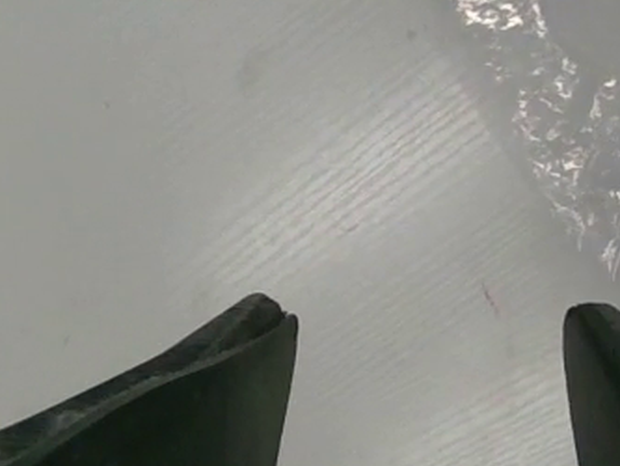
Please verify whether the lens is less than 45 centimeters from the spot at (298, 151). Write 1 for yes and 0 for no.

1

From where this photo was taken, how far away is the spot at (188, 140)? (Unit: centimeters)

~37.5 centimeters

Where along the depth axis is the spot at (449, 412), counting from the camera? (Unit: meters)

~0.350 meters

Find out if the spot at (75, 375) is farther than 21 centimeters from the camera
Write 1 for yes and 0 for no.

1

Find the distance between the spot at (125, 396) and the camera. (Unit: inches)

~3.9 inches

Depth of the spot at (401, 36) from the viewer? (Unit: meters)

~0.334 meters

